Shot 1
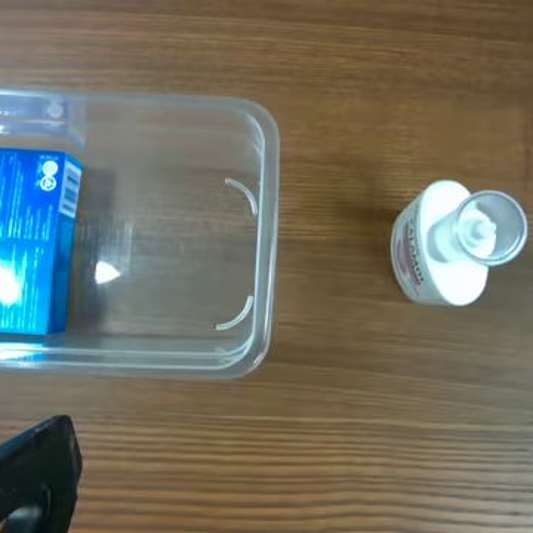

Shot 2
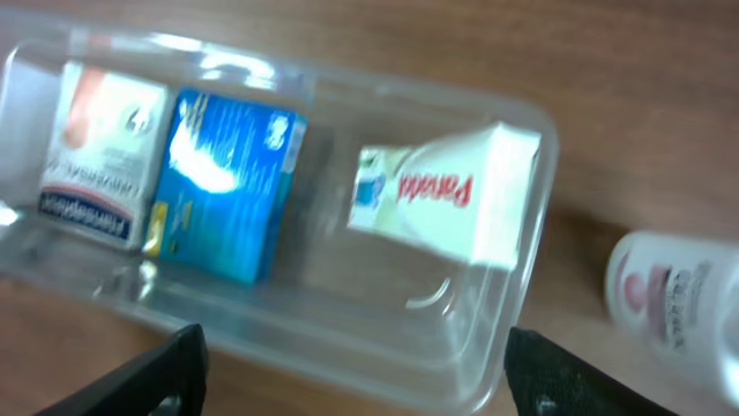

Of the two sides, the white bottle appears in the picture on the right.
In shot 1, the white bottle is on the right.
